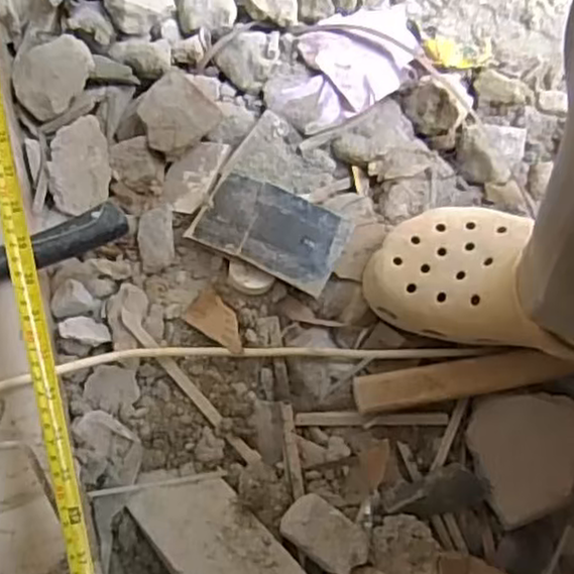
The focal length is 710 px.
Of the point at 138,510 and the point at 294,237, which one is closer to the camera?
the point at 138,510

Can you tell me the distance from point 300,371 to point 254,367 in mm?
38

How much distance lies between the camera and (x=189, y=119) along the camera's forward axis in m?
0.630

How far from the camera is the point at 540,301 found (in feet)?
1.468

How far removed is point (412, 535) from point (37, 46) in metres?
0.537

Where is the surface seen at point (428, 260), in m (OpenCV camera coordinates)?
(0.106, -0.019, 0.559)

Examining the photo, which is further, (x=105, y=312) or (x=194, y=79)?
(x=194, y=79)

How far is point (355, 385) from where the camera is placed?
57.4 cm

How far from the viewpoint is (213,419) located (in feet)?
1.833

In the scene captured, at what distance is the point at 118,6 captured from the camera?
615mm

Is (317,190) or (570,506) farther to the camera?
(317,190)

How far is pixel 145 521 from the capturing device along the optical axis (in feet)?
1.717

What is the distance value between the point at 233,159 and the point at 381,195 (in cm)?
13.2

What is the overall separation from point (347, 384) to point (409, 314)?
7.9cm

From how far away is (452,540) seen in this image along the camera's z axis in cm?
55.7

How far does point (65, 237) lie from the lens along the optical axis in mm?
510

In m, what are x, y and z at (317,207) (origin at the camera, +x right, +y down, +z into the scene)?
(0.024, -0.066, 0.612)

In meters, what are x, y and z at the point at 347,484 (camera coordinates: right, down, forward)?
(0.048, 0.161, 0.571)

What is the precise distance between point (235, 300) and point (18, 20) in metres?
0.341

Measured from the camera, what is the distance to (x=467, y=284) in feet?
1.803

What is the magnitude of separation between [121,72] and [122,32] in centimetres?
3.5
